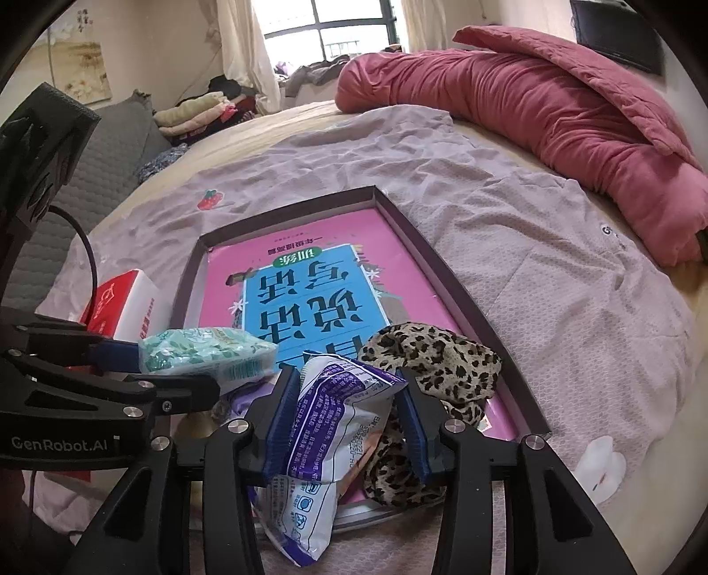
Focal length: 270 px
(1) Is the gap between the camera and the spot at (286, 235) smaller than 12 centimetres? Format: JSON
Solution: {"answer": false}
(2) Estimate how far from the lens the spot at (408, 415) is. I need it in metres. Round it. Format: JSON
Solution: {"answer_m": 0.09}
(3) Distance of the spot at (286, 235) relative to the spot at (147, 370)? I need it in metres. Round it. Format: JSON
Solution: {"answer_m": 0.23}
